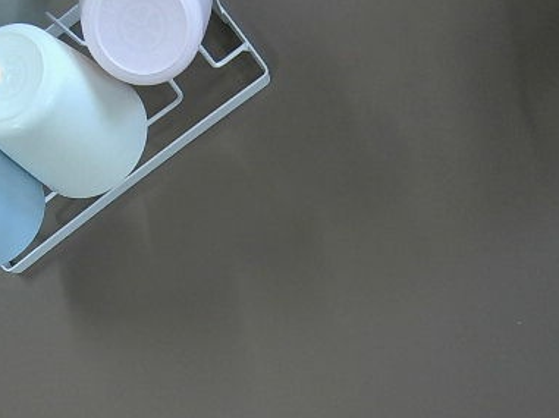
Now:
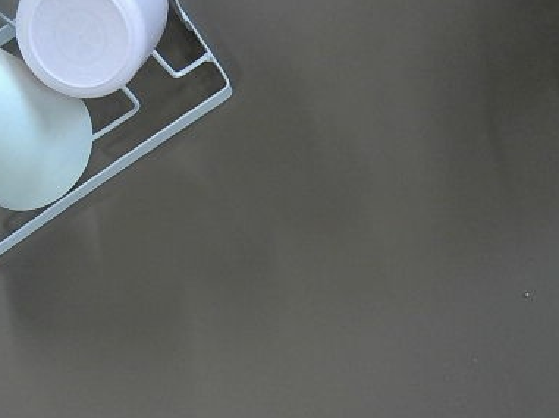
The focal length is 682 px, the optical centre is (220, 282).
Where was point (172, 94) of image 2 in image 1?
[213, 83]
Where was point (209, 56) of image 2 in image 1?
[246, 46]
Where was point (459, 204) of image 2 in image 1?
[496, 175]
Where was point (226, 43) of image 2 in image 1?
[262, 33]
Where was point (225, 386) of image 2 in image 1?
[277, 360]
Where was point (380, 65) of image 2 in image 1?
[412, 46]
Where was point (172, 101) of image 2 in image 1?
[214, 90]
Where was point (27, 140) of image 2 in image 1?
[91, 127]
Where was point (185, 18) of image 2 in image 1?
[222, 11]
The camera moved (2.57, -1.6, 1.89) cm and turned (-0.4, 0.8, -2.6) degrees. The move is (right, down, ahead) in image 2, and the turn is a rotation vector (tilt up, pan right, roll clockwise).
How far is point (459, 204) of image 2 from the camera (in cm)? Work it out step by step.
In image 1: (496, 175)
Lens distortion: small
With the camera's turn undone = (496, 175) rotated by (0.4, -0.8, 2.6) degrees = (490, 183)
Shift in x = 490 - 459 = 31 px
Pixels from centre = 490 - 220 = 270 px
Depth = (focal length · move right - pixels from centre · move ahead) / shift = (682 · 2.57 - 270 · 1.89) / 31 = (1752.74 - 510.3) / 31 = 1242.44 / 31 = 40.1 cm
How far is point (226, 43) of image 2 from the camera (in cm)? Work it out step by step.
In image 1: (262, 33)
Lens distortion: small
With the camera's turn undone = (262, 33) rotated by (0.4, -0.8, 2.6) degrees = (264, 30)
Shift in x = 264 - 226 = 38 px
Pixels from centre = 264 - 220 = 44 px
Depth = (focal length · move right - pixels from centre · move ahead) / shift = (682 · 2.57 - 44 · 1.89) / 38 = (1752.74 - 83.16) / 38 = 1669.58 / 38 = 43.9 cm
